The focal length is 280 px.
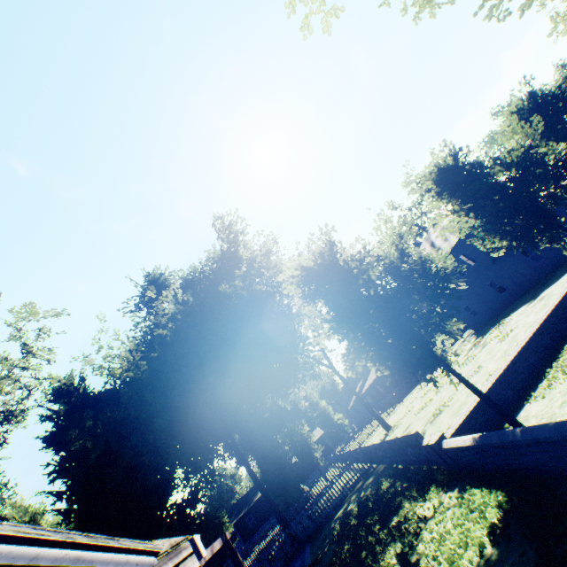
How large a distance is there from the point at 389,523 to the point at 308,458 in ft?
91.7

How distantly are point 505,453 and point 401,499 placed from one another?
5846 mm

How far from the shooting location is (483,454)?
21.3 ft

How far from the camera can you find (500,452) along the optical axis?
19.3 feet

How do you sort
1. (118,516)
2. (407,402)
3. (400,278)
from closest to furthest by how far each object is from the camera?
(400,278), (118,516), (407,402)

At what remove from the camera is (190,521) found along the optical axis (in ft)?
79.3

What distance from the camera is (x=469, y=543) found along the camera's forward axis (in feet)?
17.8

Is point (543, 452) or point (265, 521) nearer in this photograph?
point (543, 452)

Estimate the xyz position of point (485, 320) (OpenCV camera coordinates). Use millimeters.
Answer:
(21584, 3937, 30359)

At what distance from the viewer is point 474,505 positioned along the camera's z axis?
616 centimetres

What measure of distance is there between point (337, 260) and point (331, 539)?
1299cm

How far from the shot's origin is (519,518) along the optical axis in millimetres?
4883

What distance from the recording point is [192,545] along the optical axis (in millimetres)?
5461

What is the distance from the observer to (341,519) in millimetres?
14477

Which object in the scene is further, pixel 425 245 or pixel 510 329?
pixel 425 245

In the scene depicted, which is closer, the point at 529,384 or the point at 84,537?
the point at 84,537

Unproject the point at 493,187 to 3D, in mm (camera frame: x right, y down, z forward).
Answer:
(7491, -3422, 10094)

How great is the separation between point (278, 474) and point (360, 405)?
4511cm

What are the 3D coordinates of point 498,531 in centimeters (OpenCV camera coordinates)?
(386, 445, 509)

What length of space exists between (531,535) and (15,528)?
6629 mm

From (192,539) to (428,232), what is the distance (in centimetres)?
3781

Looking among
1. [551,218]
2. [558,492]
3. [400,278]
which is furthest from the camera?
[551,218]

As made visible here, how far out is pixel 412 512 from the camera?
8.31 meters
